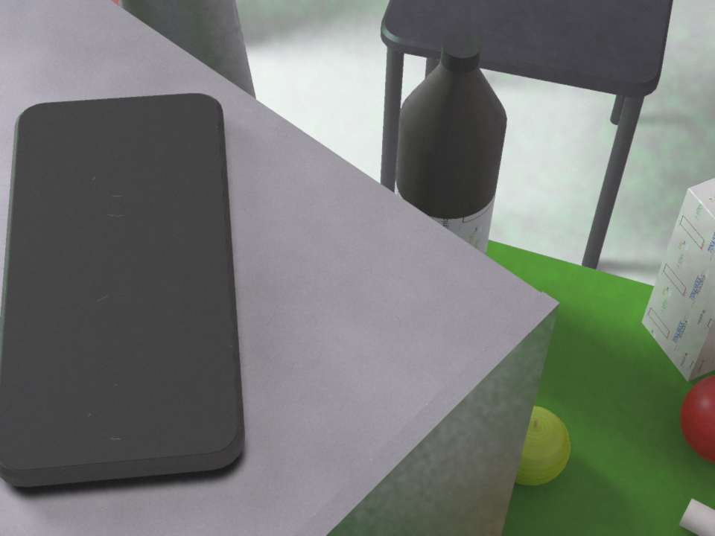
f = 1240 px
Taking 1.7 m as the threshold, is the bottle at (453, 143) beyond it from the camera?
no
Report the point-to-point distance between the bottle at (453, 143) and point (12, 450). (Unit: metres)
Straight line: 0.662 m.
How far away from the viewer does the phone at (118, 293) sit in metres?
I'd estimate 0.400 m.
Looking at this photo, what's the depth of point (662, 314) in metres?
It's roughly 1.136 m from the lens.
